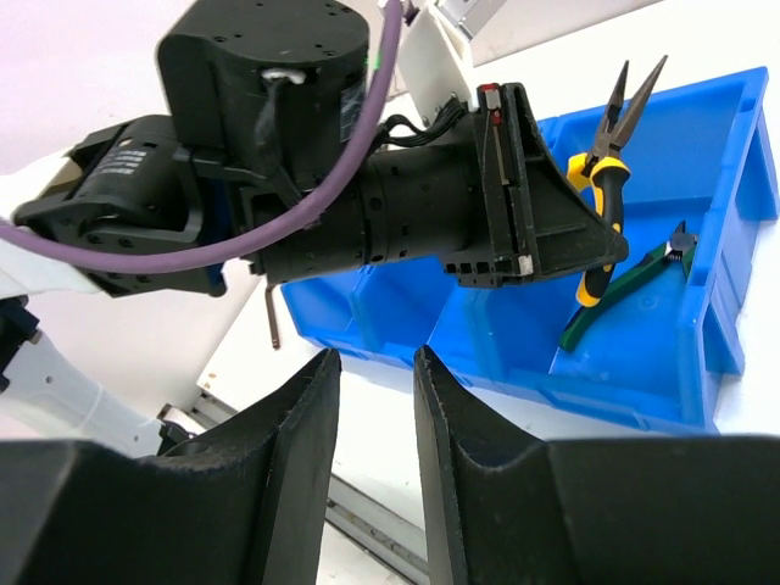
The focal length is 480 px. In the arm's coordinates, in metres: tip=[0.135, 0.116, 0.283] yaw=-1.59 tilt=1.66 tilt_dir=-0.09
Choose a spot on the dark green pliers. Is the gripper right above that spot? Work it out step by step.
Dark green pliers: at (680, 246)
Going straight down, the gripper lands at: (654, 571)
Offset right in the picture: about 0.111 m
Offset up in the picture: about 0.212 m
Picture right, in the arm's axes = (cos(yaw), sin(yaw)) = (cos(-1.59), sin(-1.59)) = (-0.019, -1.000)
Picture up, in the arm's axes = (-sin(yaw), cos(yaw)) = (1.000, -0.019)
Move = offset right * picture right + offset up * picture up = 0.111 * (-0.019, -1.000) + 0.212 * (1.000, -0.019) = (0.210, -0.115) m
Goal = tip + move = (0.135, 0.116) + (0.210, -0.115) = (0.345, 0.001) m
Length of the move = sqrt(0.210^2 + (-0.115)^2) = 0.239 m
Lined up (within 0.02 m)? 0.239 >= 0.02, so no
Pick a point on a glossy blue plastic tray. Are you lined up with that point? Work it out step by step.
Glossy blue plastic tray: at (646, 368)
Going straight down, the gripper lands at: (654, 571)
Offset right in the picture: about 0.047 m
Offset up in the picture: about 0.130 m
Picture right, in the arm's axes = (cos(yaw), sin(yaw)) = (cos(-1.59), sin(-1.59)) = (-0.019, -1.000)
Picture up, in the arm's axes = (-sin(yaw), cos(yaw)) = (1.000, -0.019)
Move = offset right * picture right + offset up * picture up = 0.047 * (-0.019, -1.000) + 0.130 * (1.000, -0.019) = (0.129, -0.049) m
Goal = tip + move = (0.135, 0.116) + (0.129, -0.049) = (0.264, 0.067) m
Length of the move = sqrt(0.129^2 + (-0.049)^2) = 0.138 m
Lined up (within 0.02 m)? 0.138 >= 0.02, so no
